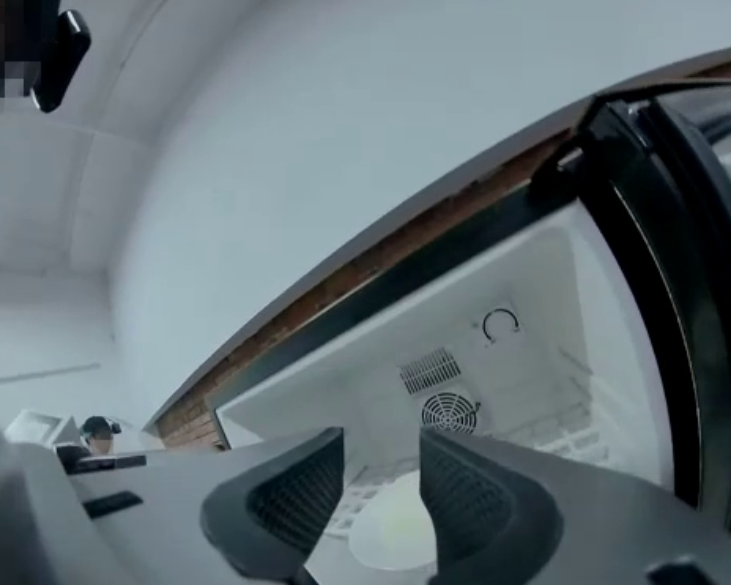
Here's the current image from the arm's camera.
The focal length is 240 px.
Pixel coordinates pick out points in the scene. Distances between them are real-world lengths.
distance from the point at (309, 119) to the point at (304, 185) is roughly 199 mm
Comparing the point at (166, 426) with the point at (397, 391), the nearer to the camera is the point at (397, 391).
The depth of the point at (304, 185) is 554 mm.
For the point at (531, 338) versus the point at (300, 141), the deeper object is the point at (300, 141).
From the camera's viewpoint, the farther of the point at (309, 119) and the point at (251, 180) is the point at (251, 180).
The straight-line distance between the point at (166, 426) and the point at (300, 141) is 2195 mm.
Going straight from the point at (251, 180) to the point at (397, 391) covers 692 mm.
